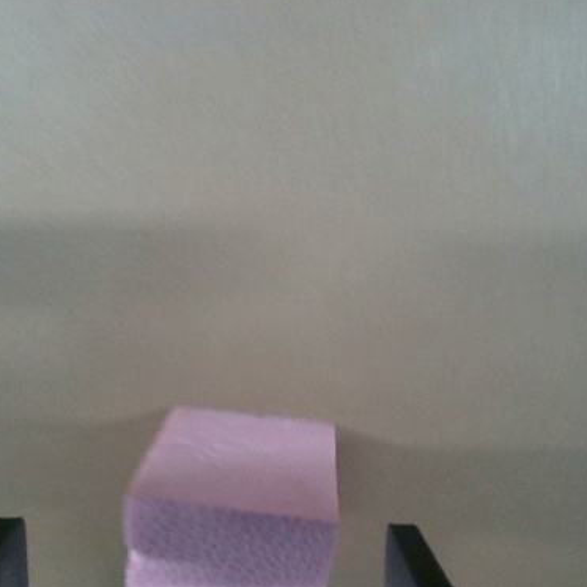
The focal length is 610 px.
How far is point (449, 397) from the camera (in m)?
0.216
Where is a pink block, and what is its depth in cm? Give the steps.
Pixel: (232, 546)
Endpoints: (126, 551), (331, 558)
Size in pixels = √((331 - 126)² + (558 - 551)²) = 205 px
Real size ≈ 5.8 cm
Depth = focal length × real size / size in pixels = 610 × 5.8 / 205 = 17.3 cm
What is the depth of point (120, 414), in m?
0.232
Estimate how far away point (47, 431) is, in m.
0.237
